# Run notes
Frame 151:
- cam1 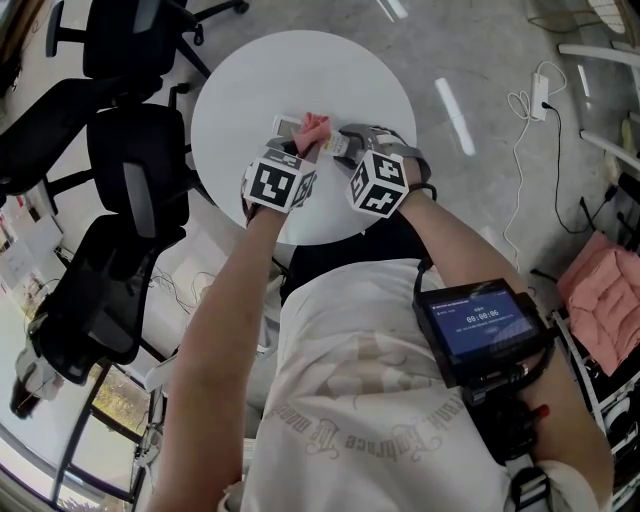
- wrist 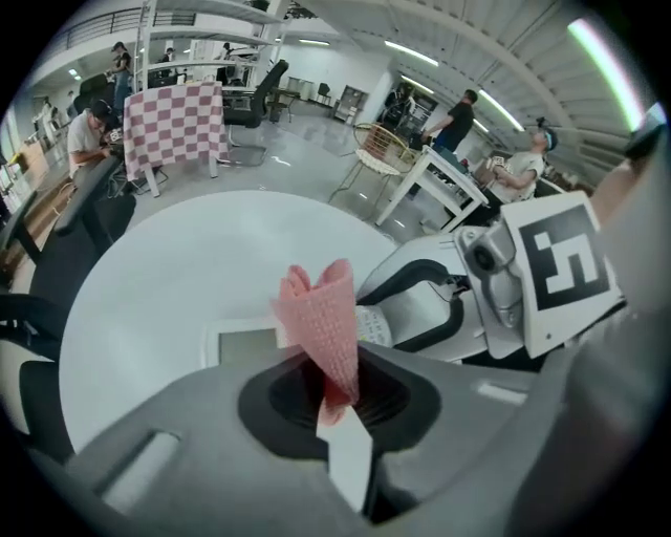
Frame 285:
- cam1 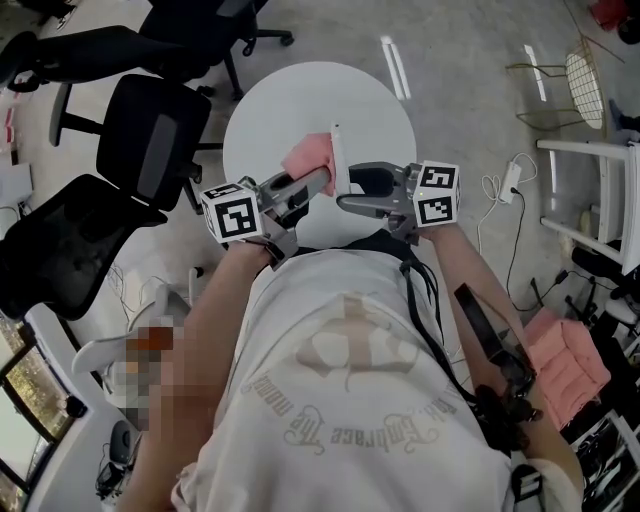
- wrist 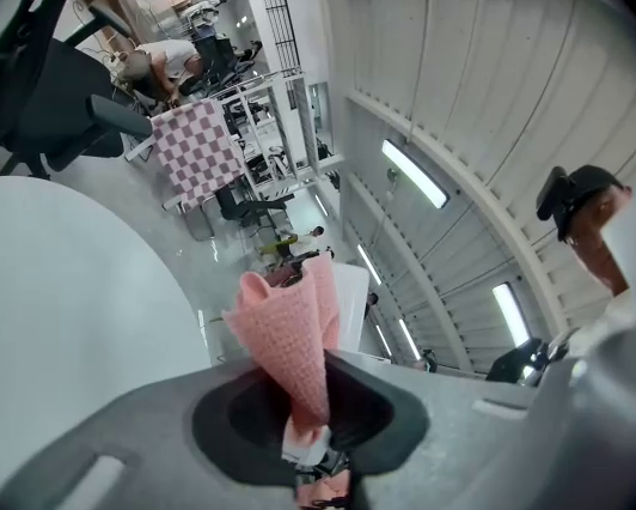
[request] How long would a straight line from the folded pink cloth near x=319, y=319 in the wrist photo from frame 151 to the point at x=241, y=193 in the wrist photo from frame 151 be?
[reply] About 0.23 m.
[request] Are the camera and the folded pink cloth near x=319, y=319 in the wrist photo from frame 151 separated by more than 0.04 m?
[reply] Yes.
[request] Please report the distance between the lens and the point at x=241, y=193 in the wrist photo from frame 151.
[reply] About 0.21 m.
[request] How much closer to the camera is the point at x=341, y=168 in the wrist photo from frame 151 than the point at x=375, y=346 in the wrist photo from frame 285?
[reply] 2.00 m.
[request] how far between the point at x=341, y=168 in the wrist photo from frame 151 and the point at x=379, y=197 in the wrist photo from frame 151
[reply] About 0.64 m.
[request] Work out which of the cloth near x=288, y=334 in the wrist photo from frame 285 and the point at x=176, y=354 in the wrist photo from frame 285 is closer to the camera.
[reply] The cloth near x=288, y=334 in the wrist photo from frame 285.
